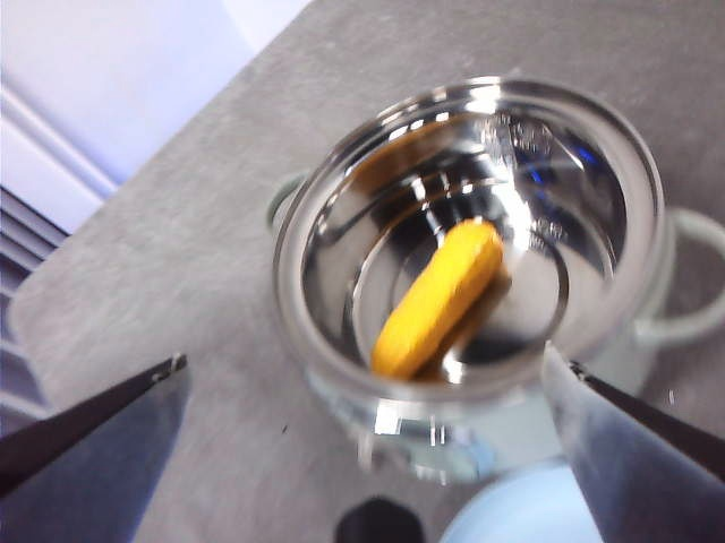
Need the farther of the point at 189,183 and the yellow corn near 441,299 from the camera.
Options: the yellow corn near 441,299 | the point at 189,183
the point at 189,183

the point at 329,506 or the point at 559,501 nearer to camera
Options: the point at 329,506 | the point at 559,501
the point at 559,501

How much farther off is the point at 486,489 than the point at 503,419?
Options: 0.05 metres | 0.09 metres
0.09 metres

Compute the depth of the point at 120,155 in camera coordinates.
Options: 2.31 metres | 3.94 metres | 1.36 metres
1.36 metres

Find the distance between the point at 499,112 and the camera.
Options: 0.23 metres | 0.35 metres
0.35 metres

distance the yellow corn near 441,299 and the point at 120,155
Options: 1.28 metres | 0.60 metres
1.28 metres

